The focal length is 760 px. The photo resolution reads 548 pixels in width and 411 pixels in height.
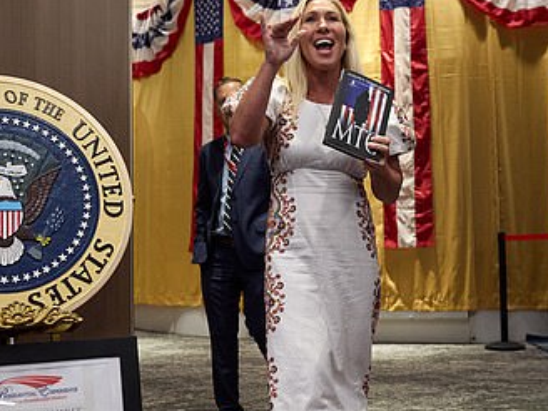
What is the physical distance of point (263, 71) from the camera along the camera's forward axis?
1679 mm

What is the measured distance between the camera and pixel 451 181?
580cm

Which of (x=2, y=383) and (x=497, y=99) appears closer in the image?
(x=2, y=383)

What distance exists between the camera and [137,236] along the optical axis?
743cm

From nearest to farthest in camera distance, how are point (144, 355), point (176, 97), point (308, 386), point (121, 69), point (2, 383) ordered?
point (2, 383)
point (308, 386)
point (121, 69)
point (144, 355)
point (176, 97)

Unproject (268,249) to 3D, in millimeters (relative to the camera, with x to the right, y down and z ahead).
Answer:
(-12, 101, 1738)

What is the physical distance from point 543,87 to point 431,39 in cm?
96

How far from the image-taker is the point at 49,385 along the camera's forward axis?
1414 mm

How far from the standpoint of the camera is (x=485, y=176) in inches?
230

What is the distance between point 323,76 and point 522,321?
460 cm

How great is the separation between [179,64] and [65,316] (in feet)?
19.3

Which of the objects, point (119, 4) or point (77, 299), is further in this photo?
point (119, 4)

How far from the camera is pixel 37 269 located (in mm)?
1472

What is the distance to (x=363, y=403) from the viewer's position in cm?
173

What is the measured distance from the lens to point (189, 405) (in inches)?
143

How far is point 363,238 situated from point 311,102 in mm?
335

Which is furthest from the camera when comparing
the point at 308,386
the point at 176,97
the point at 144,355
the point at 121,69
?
the point at 176,97

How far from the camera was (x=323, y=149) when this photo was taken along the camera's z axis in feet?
5.62

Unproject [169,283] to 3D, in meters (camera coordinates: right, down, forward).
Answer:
(-0.96, 0.72, 7.13)

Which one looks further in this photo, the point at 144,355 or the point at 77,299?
the point at 144,355

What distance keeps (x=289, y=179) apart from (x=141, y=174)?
5.86 metres

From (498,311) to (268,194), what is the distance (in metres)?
3.59

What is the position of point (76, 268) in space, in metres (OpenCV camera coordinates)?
(-0.38, 0.12, 1.49)
